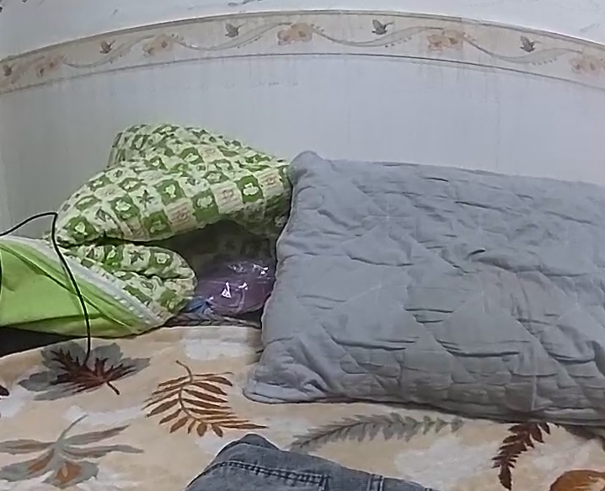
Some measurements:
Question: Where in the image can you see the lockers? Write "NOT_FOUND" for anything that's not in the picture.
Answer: NOT_FOUND

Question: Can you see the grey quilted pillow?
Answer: Yes

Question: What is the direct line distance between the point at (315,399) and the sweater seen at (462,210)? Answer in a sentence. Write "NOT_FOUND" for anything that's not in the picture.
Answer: NOT_FOUND

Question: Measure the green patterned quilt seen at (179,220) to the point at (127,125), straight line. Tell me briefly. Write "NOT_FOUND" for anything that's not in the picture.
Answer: Roughly 47.9 centimeters in a straight line.

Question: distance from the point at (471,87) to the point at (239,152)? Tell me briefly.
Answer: ~48.6 centimeters

